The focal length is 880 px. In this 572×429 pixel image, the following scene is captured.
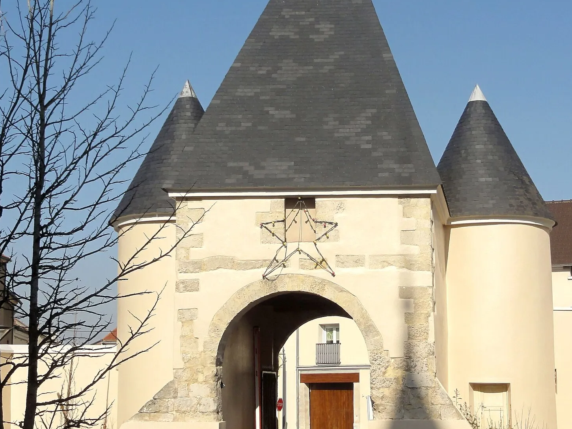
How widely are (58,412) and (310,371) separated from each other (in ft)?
50.7

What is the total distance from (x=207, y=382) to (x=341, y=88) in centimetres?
548

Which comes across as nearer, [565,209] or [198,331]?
[198,331]

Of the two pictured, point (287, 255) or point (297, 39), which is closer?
point (287, 255)

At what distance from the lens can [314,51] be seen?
1580 cm

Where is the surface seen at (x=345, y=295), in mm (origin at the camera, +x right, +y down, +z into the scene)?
(909, 1242, 13419)

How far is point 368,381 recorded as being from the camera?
34.3 m

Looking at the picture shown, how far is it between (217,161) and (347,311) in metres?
3.19

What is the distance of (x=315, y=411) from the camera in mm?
34432

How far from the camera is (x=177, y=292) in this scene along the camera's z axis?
1382cm

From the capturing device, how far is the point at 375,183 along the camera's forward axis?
44.6ft

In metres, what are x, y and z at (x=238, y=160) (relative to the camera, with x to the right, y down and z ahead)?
(-0.77, -0.87, 14.25)

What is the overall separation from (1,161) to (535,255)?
36.3 ft

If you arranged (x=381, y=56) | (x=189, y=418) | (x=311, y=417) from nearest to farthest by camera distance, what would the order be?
(x=189, y=418), (x=381, y=56), (x=311, y=417)

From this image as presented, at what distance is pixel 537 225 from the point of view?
659 inches

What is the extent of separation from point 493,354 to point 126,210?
25.9 ft

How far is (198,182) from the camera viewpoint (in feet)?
45.8

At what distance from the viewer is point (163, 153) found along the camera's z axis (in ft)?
60.5

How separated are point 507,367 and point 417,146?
462 centimetres

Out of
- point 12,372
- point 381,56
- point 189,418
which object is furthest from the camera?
point 381,56

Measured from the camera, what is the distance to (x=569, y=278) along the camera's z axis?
108ft

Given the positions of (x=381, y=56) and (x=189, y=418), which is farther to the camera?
(x=381, y=56)

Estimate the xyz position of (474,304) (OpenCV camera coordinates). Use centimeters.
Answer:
(347, 165, 1608)
